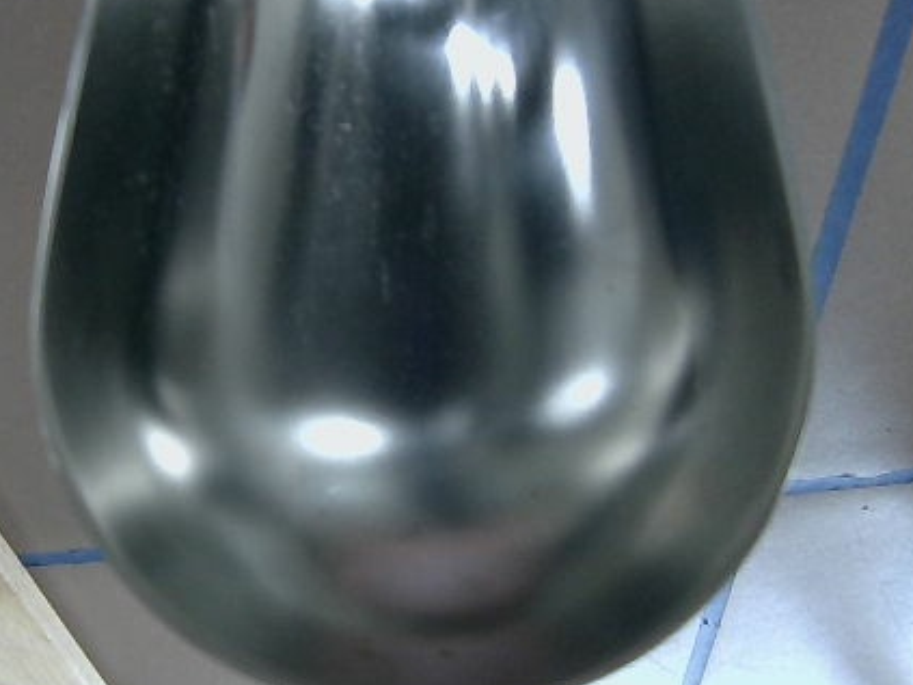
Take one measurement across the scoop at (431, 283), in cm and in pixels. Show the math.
Actual size ≈ 7.5 cm
Edge pixels: (39, 283), (801, 283)
Size in pixels = 801 - 39 = 762 px
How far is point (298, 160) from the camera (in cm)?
8.9
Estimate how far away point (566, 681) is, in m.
0.09
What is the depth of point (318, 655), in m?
0.09
